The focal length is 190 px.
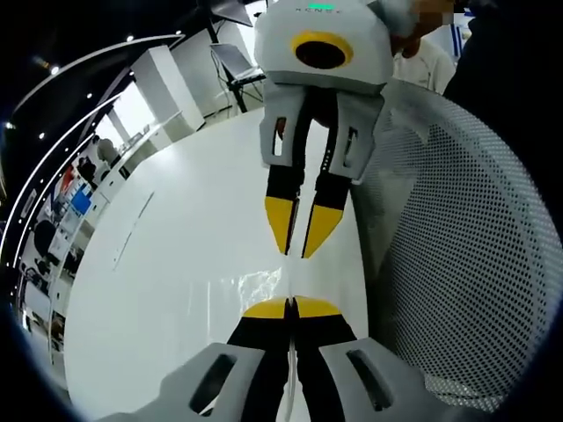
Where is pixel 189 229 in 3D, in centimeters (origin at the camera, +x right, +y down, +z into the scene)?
(-18.7, 3.5, 32.5)

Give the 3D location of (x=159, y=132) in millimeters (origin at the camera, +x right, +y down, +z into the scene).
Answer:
(-2143, -1345, 2410)

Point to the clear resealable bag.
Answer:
(264,283)

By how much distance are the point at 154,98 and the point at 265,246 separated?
4.699 m

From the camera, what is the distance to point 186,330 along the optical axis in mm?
195

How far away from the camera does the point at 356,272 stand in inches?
7.61

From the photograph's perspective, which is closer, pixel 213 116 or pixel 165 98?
pixel 165 98

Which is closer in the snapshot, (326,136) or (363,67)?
(363,67)

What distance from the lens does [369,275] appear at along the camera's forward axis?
20.1 centimetres

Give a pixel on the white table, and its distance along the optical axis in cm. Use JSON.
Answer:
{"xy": [176, 264], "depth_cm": 27.9}

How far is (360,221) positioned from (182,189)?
0.434 m

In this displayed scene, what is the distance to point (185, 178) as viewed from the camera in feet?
1.571

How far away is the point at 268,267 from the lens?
23.0 centimetres

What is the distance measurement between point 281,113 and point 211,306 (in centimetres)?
23.8

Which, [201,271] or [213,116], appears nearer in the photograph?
[201,271]

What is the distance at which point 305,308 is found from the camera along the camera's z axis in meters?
0.091

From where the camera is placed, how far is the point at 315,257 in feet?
0.727

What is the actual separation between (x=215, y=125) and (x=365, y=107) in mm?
835

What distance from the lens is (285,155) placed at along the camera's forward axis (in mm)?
126
